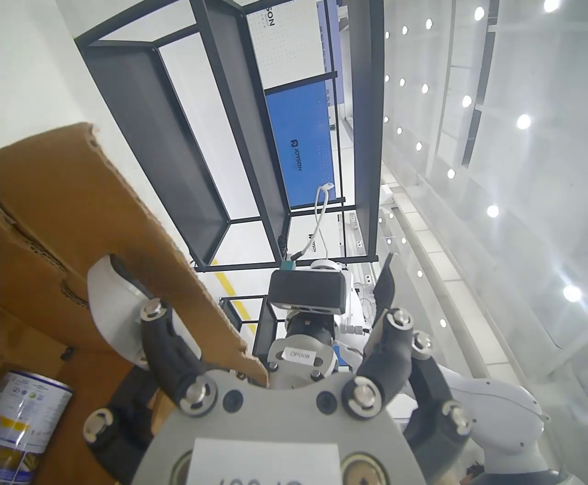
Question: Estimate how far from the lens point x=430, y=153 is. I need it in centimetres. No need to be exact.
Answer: 447 cm.

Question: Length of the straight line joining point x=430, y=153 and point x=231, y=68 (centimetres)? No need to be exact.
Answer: 533 cm.

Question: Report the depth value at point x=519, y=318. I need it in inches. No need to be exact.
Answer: 142 in.

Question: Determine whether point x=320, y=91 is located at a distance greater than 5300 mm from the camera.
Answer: No.

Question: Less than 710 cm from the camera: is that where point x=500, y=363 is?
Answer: Yes.

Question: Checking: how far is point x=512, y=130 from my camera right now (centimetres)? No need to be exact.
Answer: 301 cm.

